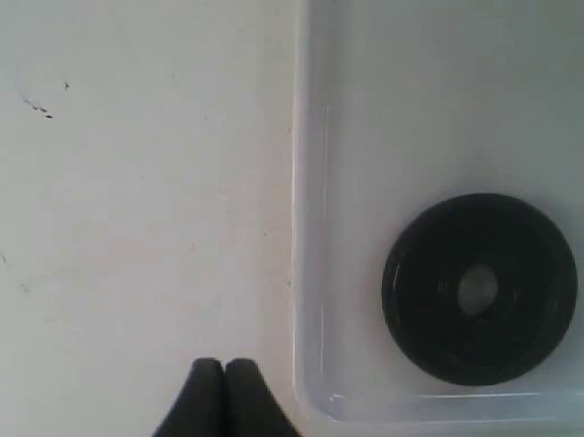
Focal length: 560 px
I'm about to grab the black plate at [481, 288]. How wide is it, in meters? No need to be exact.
Around 0.09 m.
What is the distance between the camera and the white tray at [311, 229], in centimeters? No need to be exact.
Around 27 cm.
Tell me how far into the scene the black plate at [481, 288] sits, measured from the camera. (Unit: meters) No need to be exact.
Around 0.27 m.
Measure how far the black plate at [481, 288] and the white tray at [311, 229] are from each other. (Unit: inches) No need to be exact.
Around 3 in.
